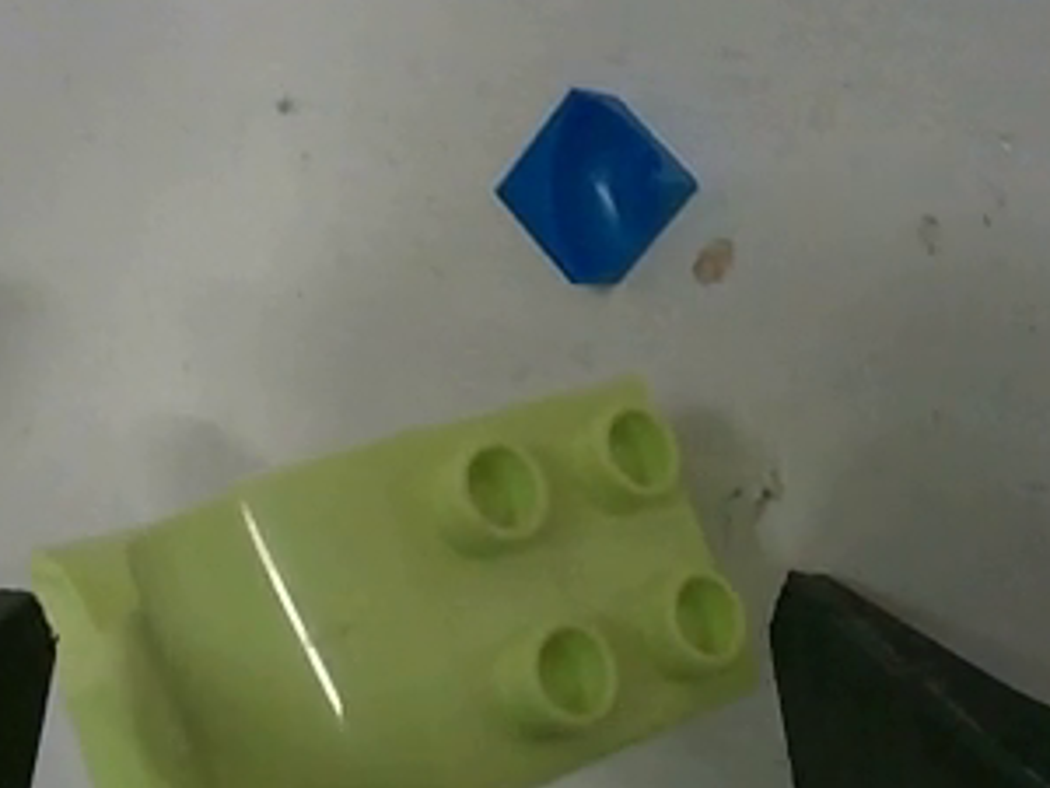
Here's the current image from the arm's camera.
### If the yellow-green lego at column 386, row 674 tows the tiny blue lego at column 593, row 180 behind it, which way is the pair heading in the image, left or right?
left

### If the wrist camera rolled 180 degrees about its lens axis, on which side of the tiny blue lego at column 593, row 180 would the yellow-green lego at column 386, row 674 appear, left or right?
right

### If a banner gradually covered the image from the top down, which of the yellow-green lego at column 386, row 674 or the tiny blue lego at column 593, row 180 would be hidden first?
the tiny blue lego

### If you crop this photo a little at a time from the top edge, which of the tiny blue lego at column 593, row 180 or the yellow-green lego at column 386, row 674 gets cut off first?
the tiny blue lego

